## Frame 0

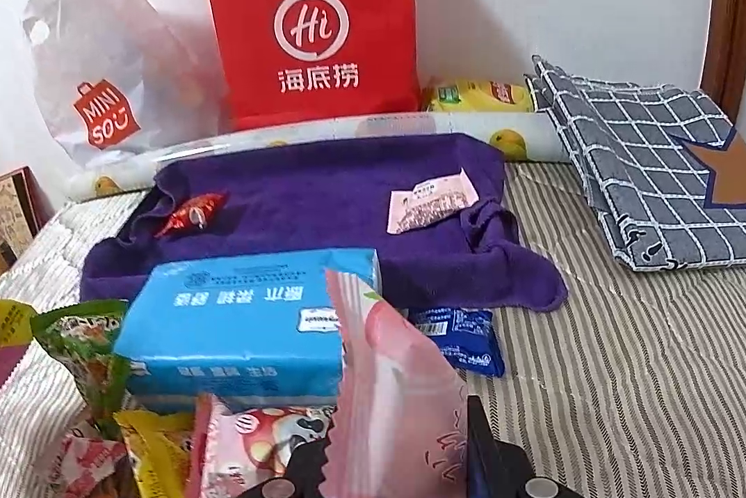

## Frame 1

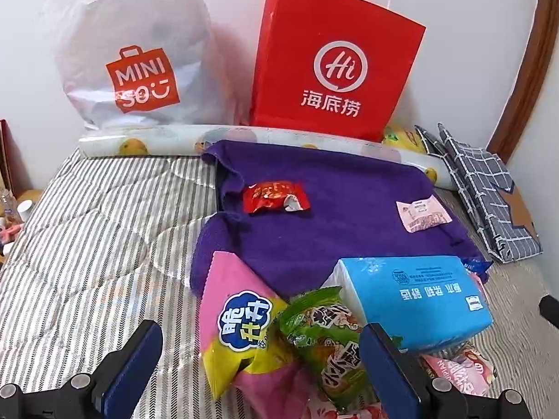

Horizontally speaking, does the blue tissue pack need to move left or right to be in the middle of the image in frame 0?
right
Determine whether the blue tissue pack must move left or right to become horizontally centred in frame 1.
left
